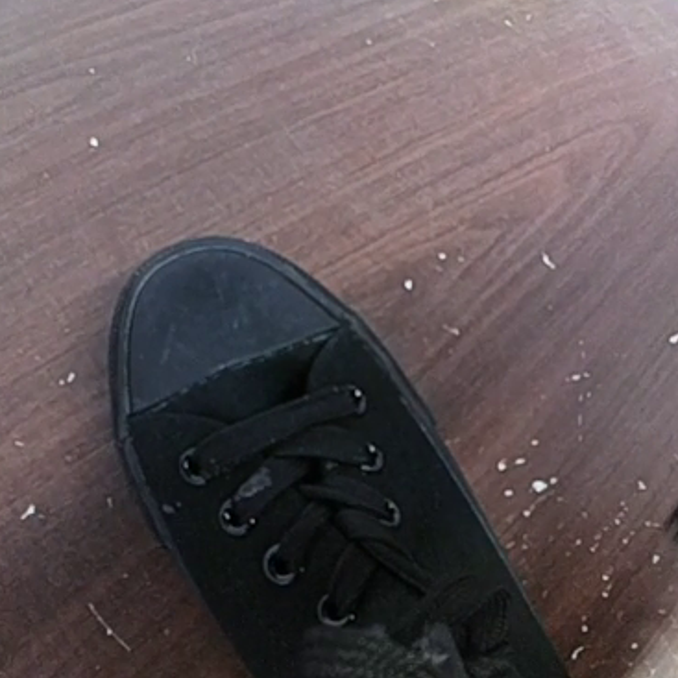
Along where the gripper points, the separation between its tips and the black shoe located at 298,479 is 57 mm.
The black shoe located at 298,479 lies to the gripper's left.
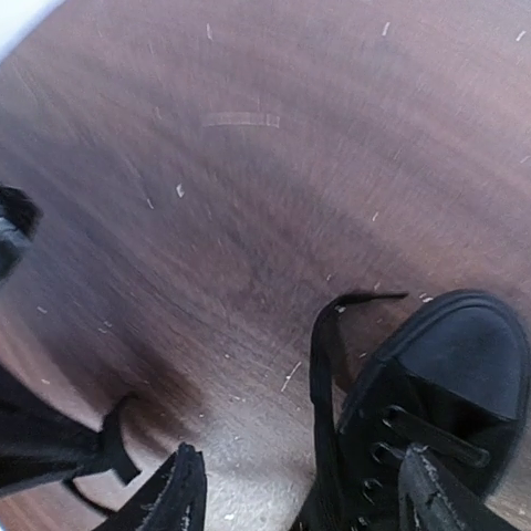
Along where the gripper points, the separation between its tips and the black shoe located at 435,408 is 40 mm.
The black shoe located at 435,408 lies to the gripper's right.
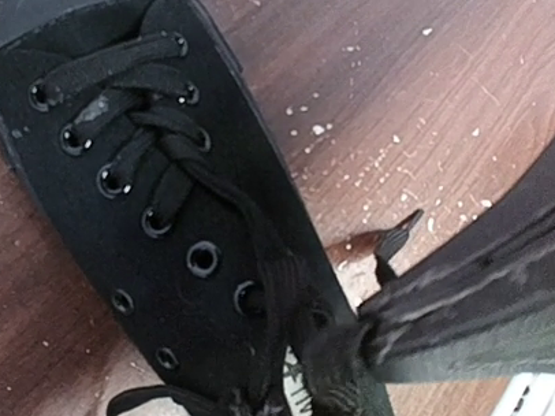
Along where the gripper points, the separation between its tips and the black shoe located at 122,111 is 57 mm.
The black shoe located at 122,111 lies to the gripper's left.
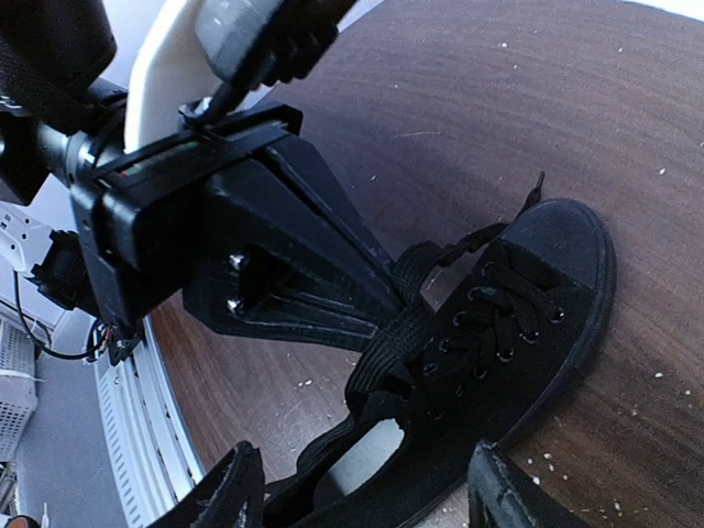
Along where the gripper points, the separation between its tips and the black shoe located at 465,373 is 69 mm.
The black shoe located at 465,373 lies to the gripper's right.
